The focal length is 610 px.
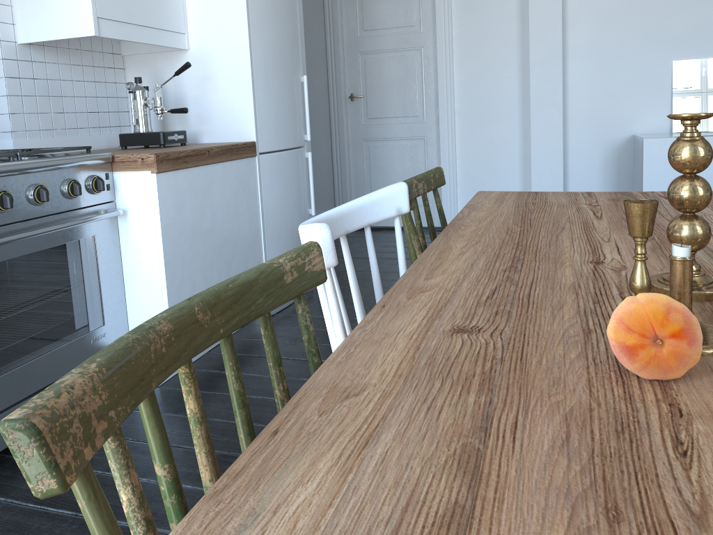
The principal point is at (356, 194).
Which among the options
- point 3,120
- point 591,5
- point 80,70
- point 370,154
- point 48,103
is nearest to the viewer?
point 3,120

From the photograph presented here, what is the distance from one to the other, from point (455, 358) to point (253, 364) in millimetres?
1963

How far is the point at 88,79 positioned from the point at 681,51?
385cm

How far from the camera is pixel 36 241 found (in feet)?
6.29

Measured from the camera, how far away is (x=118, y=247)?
7.47 ft

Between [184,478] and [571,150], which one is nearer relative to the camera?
[184,478]

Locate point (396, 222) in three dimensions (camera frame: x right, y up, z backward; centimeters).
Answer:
(8, -5, -119)

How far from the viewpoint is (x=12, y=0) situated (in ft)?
8.04

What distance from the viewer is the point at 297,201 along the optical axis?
3330 millimetres

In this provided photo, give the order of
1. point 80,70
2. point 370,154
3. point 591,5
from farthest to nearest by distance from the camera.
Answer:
point 370,154 > point 591,5 > point 80,70

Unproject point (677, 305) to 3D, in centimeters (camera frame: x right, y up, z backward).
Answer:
(30, -10, -58)

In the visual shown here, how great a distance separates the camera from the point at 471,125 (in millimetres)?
4828

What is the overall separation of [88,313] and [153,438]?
1.82 metres

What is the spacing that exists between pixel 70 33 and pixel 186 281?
107 cm

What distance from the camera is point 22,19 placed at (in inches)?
96.4

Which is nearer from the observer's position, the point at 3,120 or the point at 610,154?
the point at 3,120

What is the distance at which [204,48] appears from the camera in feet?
9.65

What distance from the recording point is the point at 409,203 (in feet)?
3.95

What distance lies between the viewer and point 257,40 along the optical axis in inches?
115

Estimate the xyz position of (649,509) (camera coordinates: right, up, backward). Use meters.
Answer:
(0.19, -0.21, -0.40)

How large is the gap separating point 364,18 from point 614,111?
2076 millimetres

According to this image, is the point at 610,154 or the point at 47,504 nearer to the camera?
the point at 47,504

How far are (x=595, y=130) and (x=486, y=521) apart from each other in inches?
179
